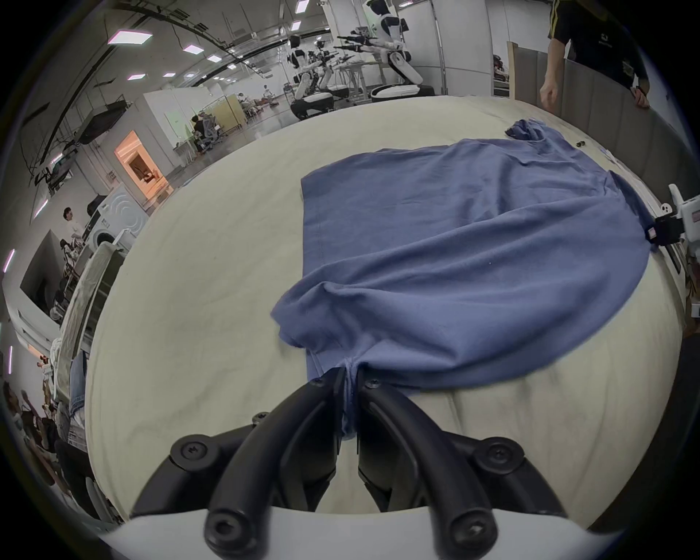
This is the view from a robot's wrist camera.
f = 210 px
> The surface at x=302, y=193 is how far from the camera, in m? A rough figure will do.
roughly 0.26 meters
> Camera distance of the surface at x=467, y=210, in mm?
roughly 159 millimeters
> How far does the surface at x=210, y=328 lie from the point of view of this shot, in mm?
roughly 176 millimeters
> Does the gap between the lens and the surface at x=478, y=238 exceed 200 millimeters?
no
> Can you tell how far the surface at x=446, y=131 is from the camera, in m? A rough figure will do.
roughly 0.32 meters
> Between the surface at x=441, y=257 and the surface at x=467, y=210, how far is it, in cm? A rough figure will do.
roughly 6 centimeters
